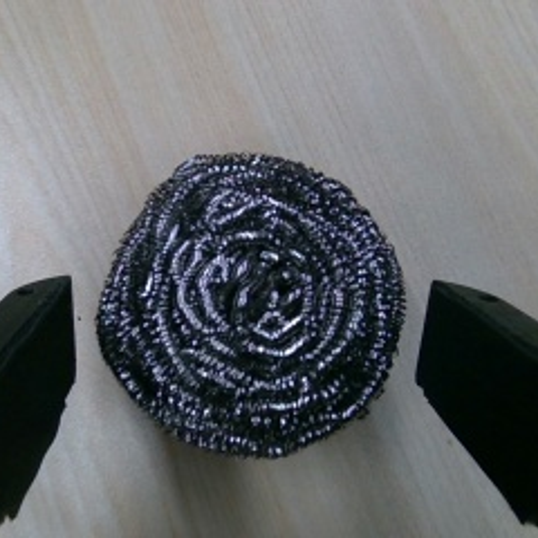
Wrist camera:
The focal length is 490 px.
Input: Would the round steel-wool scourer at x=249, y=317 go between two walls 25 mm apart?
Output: nope
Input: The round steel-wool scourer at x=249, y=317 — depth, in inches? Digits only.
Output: 3.8
